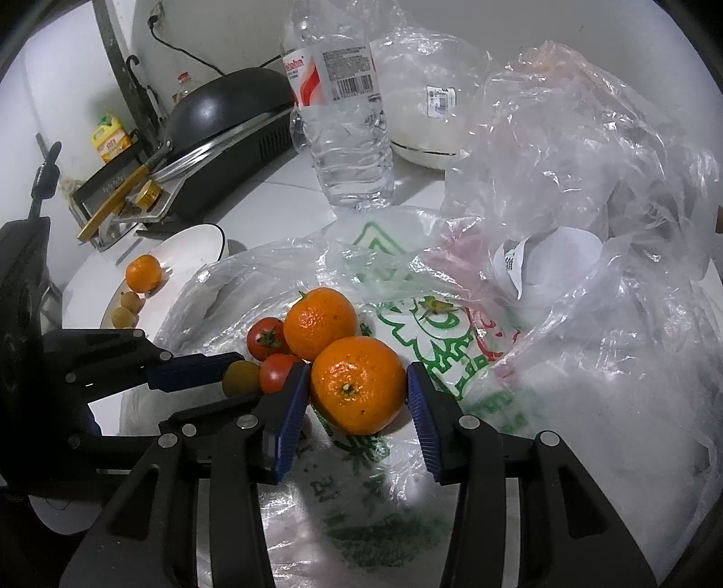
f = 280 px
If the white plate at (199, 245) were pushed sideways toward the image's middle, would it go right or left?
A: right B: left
A: right
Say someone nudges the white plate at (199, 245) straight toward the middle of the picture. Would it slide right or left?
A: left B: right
B: right
